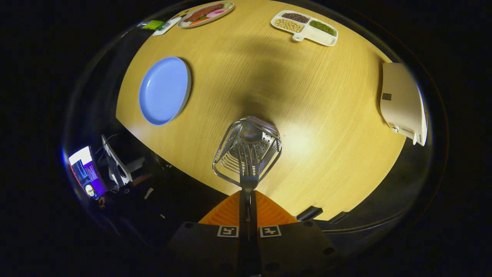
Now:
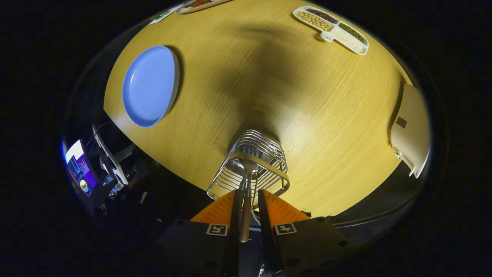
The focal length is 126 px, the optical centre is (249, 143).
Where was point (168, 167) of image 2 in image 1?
[177, 166]
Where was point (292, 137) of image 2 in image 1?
[285, 122]
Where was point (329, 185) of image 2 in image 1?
[334, 171]
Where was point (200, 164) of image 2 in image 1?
[207, 158]
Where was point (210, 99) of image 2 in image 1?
[216, 98]
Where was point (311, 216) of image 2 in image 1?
[323, 212]
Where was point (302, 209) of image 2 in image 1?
[312, 204]
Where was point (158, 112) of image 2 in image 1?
[171, 112]
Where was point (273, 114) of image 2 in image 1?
[266, 104]
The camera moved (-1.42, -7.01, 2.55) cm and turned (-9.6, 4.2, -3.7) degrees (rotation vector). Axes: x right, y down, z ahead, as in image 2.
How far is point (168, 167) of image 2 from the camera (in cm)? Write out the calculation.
Match in image 1: (177, 166)
Lens distortion: too large to triangulate
Depth by eye: about 30.6 cm
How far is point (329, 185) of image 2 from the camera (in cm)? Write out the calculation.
Match in image 1: (334, 171)
Lens distortion: too large to triangulate
Depth by eye: about 24.3 cm
